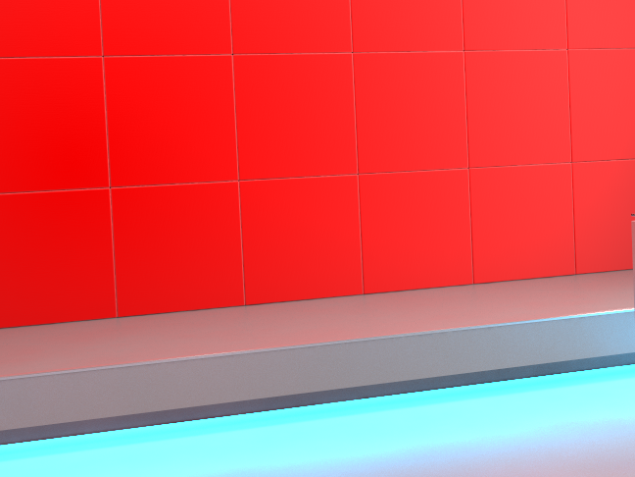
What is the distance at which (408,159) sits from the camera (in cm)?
364

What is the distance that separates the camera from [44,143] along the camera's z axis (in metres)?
3.23

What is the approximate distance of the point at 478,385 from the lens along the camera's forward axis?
3116 mm

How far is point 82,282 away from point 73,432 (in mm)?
717

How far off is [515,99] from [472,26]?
37 centimetres

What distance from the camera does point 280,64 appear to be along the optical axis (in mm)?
3452

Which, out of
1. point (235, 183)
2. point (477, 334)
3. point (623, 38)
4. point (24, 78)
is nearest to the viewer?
point (477, 334)

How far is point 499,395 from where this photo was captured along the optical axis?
2984 millimetres

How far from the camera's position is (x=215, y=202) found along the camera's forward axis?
3.43 metres

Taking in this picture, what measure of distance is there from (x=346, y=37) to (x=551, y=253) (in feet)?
4.32

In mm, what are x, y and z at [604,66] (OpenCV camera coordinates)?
(1283, -770, 3857)

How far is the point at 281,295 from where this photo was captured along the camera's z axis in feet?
11.6

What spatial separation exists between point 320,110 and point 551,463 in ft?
5.67

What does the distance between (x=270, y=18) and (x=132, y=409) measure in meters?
1.65

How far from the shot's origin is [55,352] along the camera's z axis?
9.16ft

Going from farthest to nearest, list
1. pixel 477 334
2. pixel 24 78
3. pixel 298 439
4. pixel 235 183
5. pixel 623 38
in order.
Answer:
pixel 623 38, pixel 235 183, pixel 24 78, pixel 477 334, pixel 298 439

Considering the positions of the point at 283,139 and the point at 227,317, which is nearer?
the point at 227,317

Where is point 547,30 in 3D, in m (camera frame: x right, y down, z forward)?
(1.01, -0.91, 3.77)

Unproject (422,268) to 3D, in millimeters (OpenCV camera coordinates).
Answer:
(446, 125, 3694)

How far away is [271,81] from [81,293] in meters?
1.11

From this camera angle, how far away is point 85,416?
101 inches

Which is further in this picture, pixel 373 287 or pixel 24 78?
pixel 373 287

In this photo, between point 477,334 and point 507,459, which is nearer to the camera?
point 507,459
